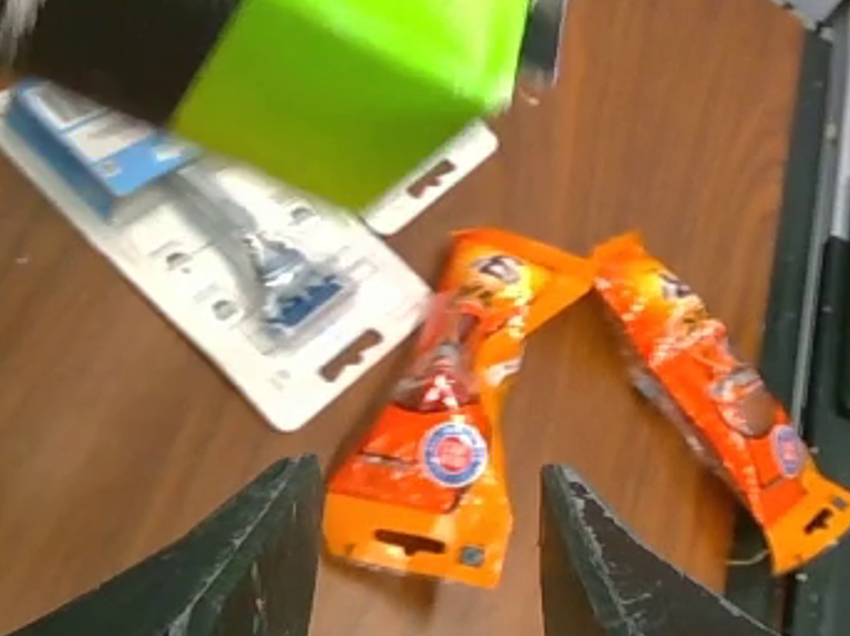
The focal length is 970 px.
Query: How far should the end effector advance along its axis to be level with the orange snack packet at (418, 503), in m?
Result: About 0.117 m
Query: I need to center on the orange snack packet at (418, 503). Shift left or right?
Result: Left
